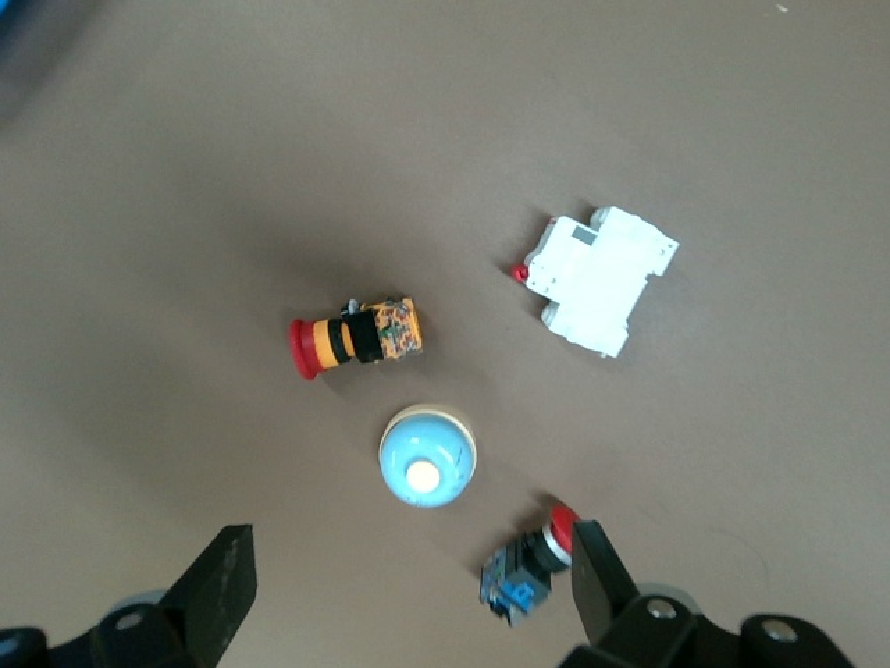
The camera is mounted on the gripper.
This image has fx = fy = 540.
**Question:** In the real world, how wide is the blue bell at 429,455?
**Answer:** Approx. 62 millimeters.

